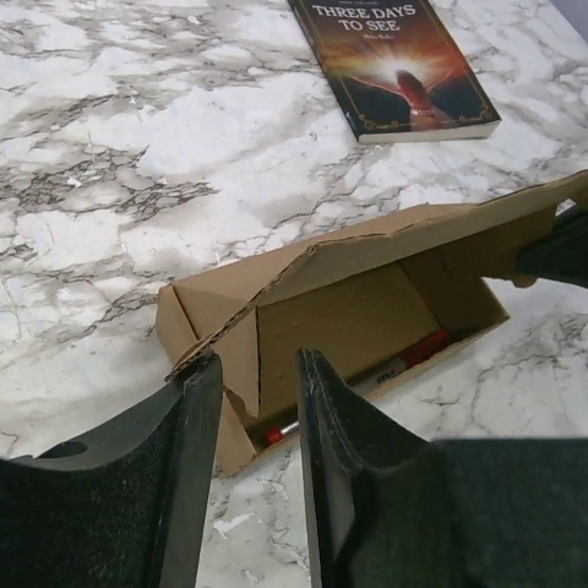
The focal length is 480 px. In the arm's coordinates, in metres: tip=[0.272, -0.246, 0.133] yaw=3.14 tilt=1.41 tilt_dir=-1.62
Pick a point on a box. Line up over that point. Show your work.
Box: pixel (355, 293)
Spot straight below the gripper: (204, 448)
Offset right in the picture ~ 0.091 m
Offset up in the picture ~ 0.102 m
Picture right, in the arm's axes = (cos(yaw), sin(yaw)) = (cos(3.14), sin(3.14)) = (-1.000, 0.002)
Picture up, in the arm's axes = (-sin(yaw), cos(yaw)) = (-0.002, -1.000)
Move = offset right * picture right + offset up * picture up = 0.091 * (-1.000, 0.002) + 0.102 * (-0.002, -1.000) = (-0.091, -0.102) m
Target = tip + move = (0.272, -0.246) + (-0.091, -0.102) = (0.181, -0.348) m
Length of the move = sqrt((-0.091)**2 + (-0.102)**2) = 0.137 m
Lined up before the move (within 0.02 m)? 0.137 >= 0.02, so no
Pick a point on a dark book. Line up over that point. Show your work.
Dark book: pixel (404, 85)
Spot straight below the gripper: (204, 448)
Offset right in the picture ~ 0.154 m
Offset up in the picture ~ 0.323 m
Picture right, in the arm's axes = (cos(yaw), sin(yaw)) = (cos(3.14), sin(3.14)) = (-1.000, 0.002)
Picture up, in the arm's axes = (-sin(yaw), cos(yaw)) = (-0.002, -1.000)
Move = offset right * picture right + offset up * picture up = 0.154 * (-1.000, 0.002) + 0.323 * (-0.002, -1.000) = (-0.155, -0.323) m
Target = tip + move = (0.272, -0.246) + (-0.155, -0.323) = (0.117, -0.569) m
Length of the move = sqrt((-0.155)**2 + (-0.323)**2) = 0.358 m
Lined up before the move (within 0.02 m)? 0.358 >= 0.02, so no
